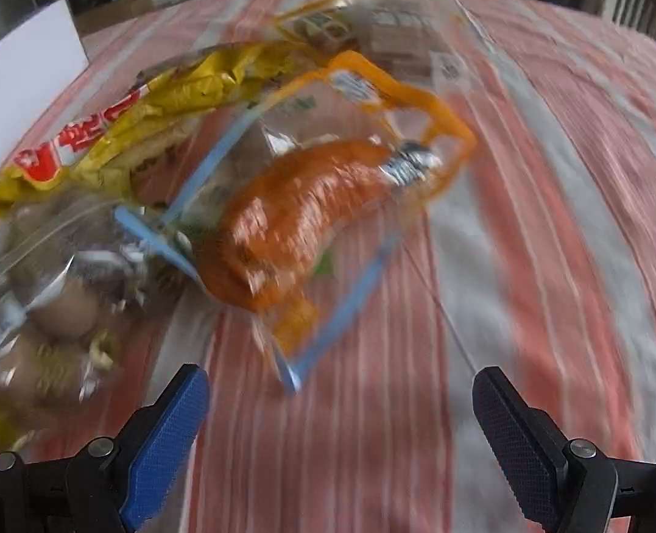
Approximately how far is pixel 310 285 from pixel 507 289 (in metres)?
0.08

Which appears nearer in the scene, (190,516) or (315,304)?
(190,516)

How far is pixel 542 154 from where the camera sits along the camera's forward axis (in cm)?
18.2

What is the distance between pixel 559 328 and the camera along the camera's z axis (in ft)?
0.41

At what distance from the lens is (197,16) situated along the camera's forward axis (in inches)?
14.73

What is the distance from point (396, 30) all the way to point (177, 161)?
0.537 ft

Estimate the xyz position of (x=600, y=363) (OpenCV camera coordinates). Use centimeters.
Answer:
(10.5, 3.7, 11.3)

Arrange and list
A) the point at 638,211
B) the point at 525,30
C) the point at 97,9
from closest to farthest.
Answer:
1. the point at 638,211
2. the point at 525,30
3. the point at 97,9

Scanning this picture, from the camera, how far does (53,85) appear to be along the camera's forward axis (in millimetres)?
296

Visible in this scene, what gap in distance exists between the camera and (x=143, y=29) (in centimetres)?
38.1

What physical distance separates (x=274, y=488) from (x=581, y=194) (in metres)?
0.20

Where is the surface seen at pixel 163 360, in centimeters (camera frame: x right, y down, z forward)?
(-6.2, 3.5, 12.8)

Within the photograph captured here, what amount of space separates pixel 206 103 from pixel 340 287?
0.15 metres

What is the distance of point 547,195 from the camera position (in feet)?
0.54

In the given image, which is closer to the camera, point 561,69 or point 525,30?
point 561,69

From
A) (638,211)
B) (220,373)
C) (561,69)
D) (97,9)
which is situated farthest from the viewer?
(97,9)

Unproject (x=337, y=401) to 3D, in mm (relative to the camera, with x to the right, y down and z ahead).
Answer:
(3, 44, 118)

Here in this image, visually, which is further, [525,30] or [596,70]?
[525,30]

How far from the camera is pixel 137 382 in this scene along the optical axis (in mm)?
123

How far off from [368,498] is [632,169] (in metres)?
0.23

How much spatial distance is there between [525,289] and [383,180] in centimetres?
7.2

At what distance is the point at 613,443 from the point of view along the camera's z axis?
0.10 m

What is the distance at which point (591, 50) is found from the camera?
28.6 cm
